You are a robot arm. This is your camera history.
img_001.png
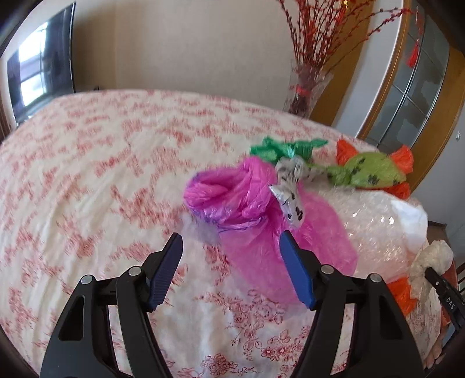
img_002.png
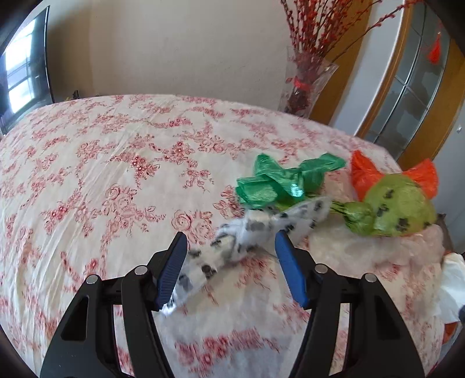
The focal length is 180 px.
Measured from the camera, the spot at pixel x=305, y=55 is 29.2cm away.
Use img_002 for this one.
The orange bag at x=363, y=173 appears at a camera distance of 18.4cm.
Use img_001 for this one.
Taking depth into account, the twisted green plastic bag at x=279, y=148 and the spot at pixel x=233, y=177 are 11.0cm apart.
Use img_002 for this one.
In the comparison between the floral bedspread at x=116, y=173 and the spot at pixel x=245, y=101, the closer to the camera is the floral bedspread at x=116, y=173.
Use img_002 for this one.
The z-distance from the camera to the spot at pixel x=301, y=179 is 15.8cm.
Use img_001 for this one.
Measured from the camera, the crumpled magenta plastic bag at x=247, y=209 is 12.8cm away.
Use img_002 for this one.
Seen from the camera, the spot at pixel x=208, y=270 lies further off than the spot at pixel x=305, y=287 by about 4.6cm.
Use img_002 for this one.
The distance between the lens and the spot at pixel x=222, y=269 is 12.6cm.
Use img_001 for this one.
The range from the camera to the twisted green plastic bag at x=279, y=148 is 22.5cm.
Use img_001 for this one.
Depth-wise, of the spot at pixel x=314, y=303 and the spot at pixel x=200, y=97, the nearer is the spot at pixel x=314, y=303.
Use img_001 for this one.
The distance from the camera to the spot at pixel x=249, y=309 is 11.8cm.
